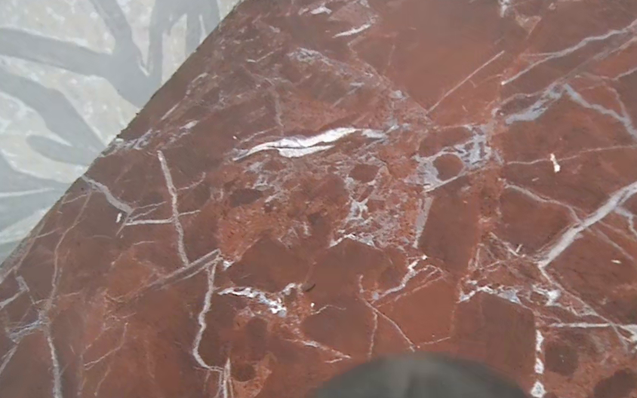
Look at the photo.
(1) Ranking the surface at (268, 96) and the surface at (360, 275) by distance from the camera, which comes out farther?
Solution: Measured from the camera, the farther of the surface at (268, 96) and the surface at (360, 275) is the surface at (268, 96).
(2) What's the distance from my viewpoint to the surface at (213, 272)? No need to be exact.
Solution: The distance from the camera to the surface at (213, 272) is 33 cm.
(3) how far the surface at (294, 95) from the surface at (327, 350)
No need to be exact.
Solution: The 3D distance between the surface at (294, 95) and the surface at (327, 350) comes to 21 cm.
(4) How far is the surface at (115, 355) from me, looking through this camera? No need to be exact.
Solution: Measured from the camera, the surface at (115, 355) is 33 cm away.
(5) Which would the camera see as farther away: the surface at (484, 84) or the surface at (327, 350)?
Solution: Comparing the surface at (327, 350) and the surface at (484, 84), the more distant object is the surface at (484, 84).
(6) What's the depth of the surface at (294, 95) in this frame? No need to be exact.
Solution: The depth of the surface at (294, 95) is 41 cm.
